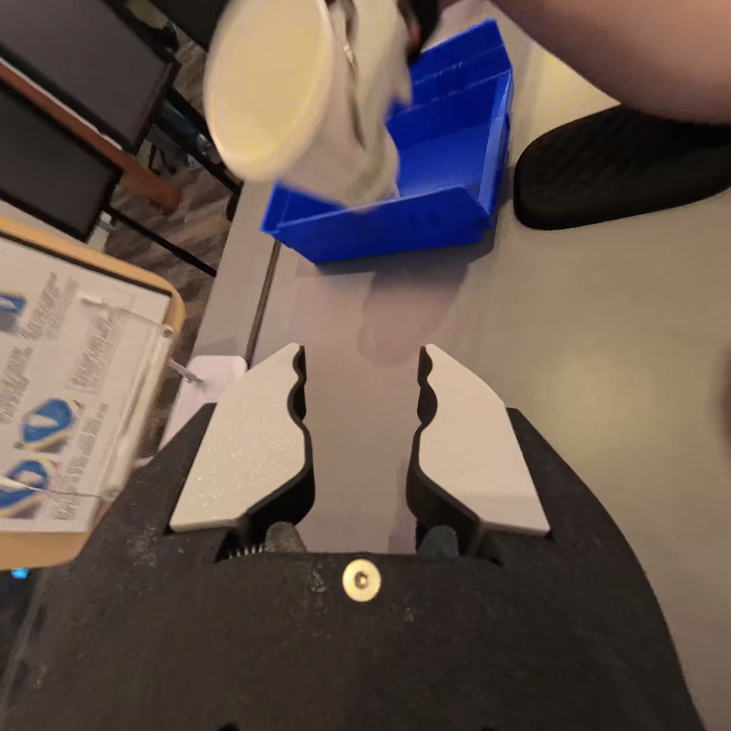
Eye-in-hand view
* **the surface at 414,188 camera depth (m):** 0.44
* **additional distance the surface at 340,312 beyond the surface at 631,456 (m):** 0.20
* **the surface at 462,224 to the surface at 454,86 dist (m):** 0.20
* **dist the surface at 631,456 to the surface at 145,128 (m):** 1.05
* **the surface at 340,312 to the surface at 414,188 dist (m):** 0.21
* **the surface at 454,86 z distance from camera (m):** 0.38
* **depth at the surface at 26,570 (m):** 2.17
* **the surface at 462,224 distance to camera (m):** 0.34
